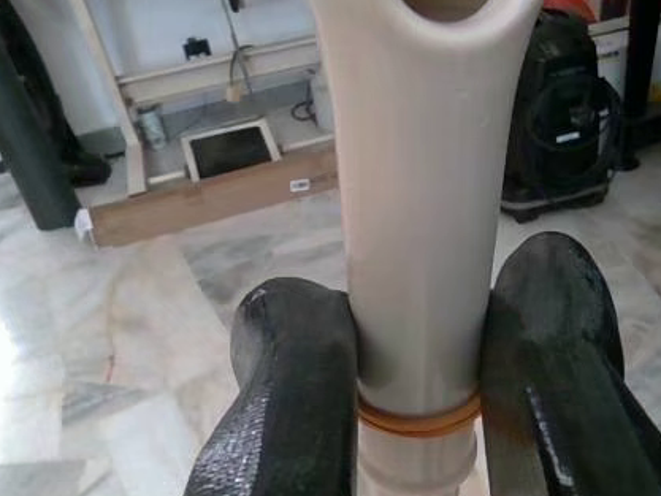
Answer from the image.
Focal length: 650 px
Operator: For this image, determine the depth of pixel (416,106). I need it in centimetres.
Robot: 7.0 cm
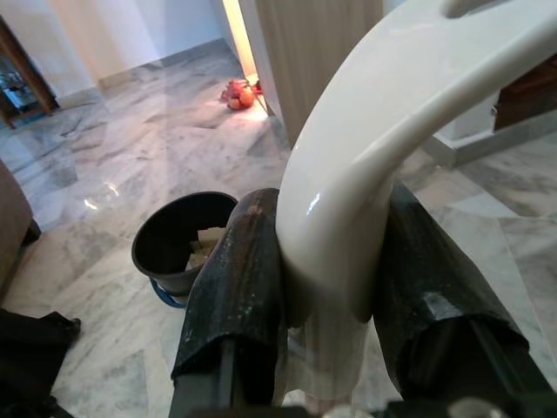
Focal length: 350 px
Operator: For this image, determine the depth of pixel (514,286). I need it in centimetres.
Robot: 84.6 cm
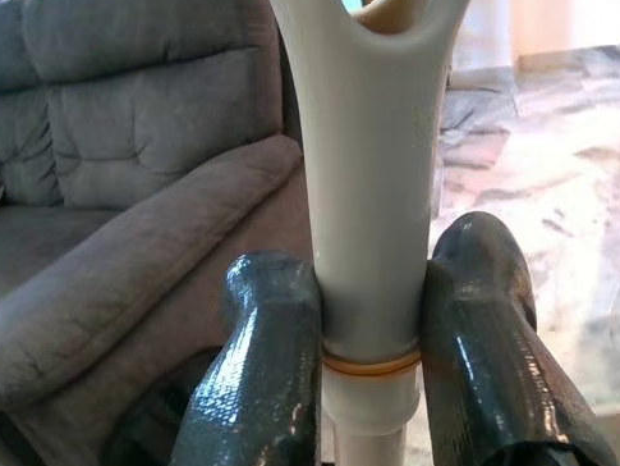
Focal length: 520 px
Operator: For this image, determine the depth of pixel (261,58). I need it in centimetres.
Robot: 100.4 cm
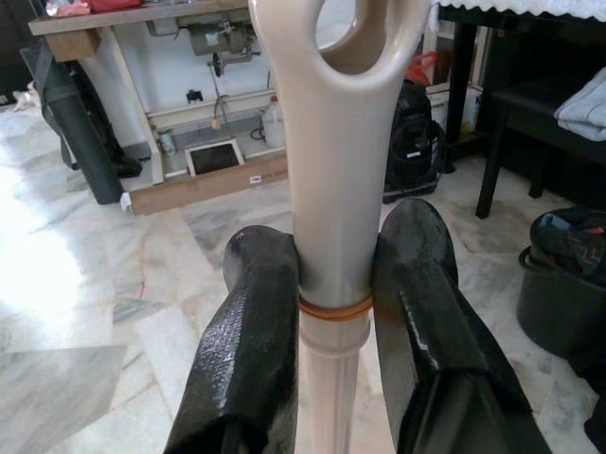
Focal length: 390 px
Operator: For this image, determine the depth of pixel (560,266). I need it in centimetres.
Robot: 83.3 cm
